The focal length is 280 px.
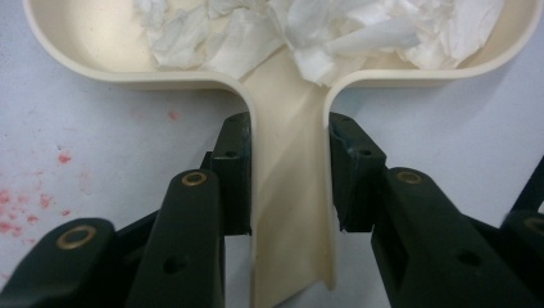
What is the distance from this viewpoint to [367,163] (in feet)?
0.234

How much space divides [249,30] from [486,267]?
94 mm

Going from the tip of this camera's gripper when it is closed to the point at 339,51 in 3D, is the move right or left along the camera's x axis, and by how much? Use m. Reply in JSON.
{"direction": "right", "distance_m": 0.018}

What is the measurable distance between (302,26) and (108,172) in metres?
0.091

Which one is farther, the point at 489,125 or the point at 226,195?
the point at 489,125

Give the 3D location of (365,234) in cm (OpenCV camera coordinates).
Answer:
(3.5, 3.0, 10.5)

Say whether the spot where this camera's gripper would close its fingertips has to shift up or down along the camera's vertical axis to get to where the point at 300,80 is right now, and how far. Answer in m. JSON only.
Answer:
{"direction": "up", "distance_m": 0.022}

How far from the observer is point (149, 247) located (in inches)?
2.03

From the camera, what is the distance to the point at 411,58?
0.098 meters

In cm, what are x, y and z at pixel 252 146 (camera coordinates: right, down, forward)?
(-0.6, -0.2, 8.8)

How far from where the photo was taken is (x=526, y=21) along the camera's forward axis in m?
0.090

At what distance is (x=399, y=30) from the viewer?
89 millimetres

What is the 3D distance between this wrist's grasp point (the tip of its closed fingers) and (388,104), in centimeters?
4.5

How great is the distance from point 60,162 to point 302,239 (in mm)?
99

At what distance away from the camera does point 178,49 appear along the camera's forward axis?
100mm

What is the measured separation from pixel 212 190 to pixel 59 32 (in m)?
0.081

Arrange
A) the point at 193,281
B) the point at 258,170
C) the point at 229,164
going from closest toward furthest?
1. the point at 193,281
2. the point at 229,164
3. the point at 258,170

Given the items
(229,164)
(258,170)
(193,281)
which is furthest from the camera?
(258,170)

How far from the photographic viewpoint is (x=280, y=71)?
100 mm

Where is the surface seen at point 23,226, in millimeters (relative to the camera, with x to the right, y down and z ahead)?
(-97, 28, 108)

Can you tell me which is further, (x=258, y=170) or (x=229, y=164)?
(x=258, y=170)

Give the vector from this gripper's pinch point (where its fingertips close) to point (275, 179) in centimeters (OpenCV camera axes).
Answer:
(-0.4, 1.3, -1.1)

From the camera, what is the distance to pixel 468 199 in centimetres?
11.0

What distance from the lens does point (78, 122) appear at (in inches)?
4.34

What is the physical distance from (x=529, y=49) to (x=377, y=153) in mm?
97

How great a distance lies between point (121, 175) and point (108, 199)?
11mm
